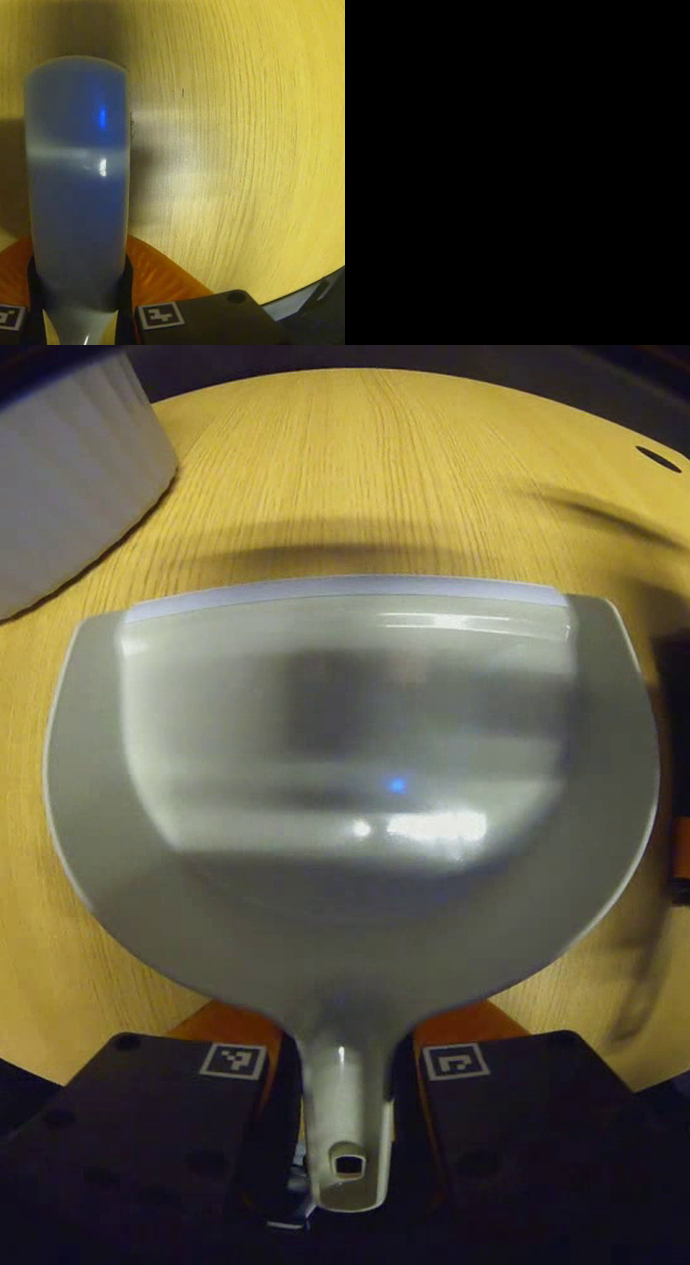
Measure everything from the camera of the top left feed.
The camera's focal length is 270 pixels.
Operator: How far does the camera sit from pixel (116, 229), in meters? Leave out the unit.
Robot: 0.086
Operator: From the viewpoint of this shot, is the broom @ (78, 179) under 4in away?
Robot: Yes
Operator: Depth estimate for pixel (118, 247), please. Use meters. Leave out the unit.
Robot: 0.090
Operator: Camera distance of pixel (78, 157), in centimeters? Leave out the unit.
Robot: 7.3
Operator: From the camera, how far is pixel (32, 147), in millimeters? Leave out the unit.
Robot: 72
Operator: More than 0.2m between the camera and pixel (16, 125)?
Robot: No
